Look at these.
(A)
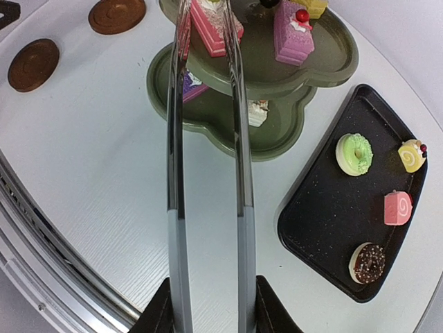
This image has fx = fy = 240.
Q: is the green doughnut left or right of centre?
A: right
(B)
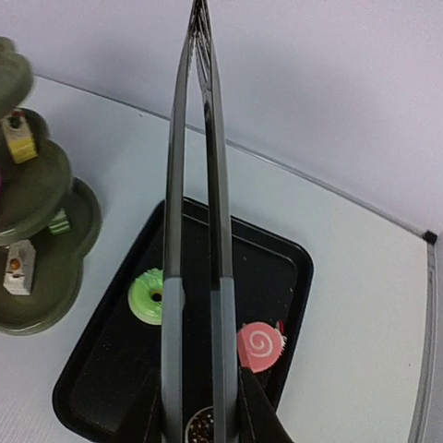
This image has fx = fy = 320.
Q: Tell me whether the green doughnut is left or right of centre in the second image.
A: left
